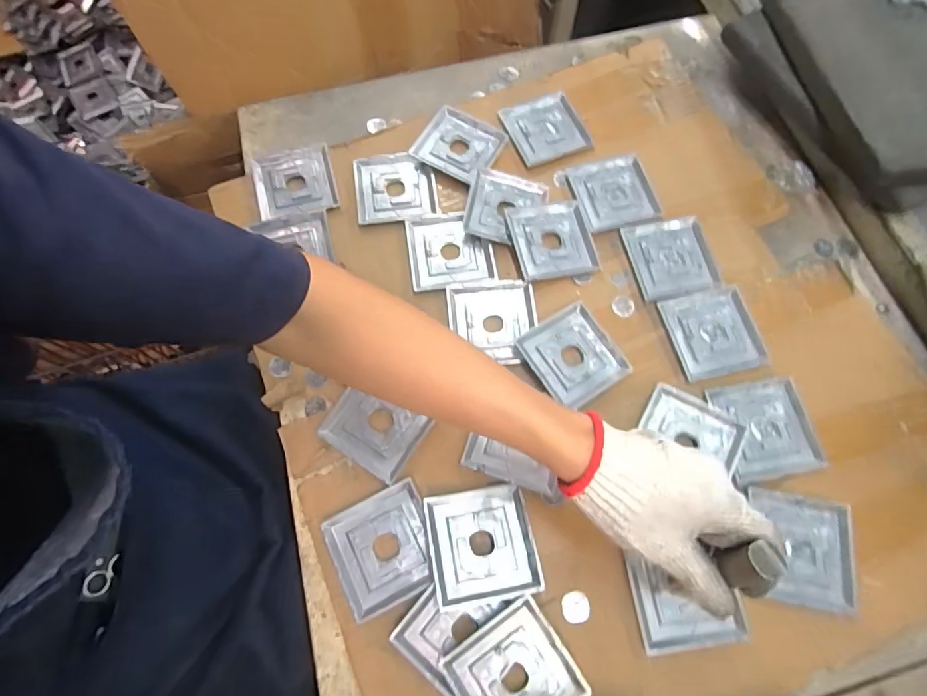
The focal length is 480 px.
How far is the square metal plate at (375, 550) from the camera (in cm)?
42.5
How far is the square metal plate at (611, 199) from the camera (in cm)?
55.8
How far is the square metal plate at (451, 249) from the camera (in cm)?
53.3
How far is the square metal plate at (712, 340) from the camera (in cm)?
50.2
